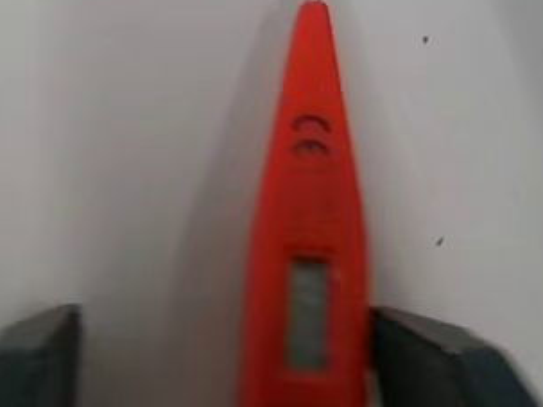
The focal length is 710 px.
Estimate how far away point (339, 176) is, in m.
0.096
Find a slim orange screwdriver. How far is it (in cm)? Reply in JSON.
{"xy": [309, 346], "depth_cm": 9.1}
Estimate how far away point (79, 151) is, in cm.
11.1
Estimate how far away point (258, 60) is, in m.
0.114
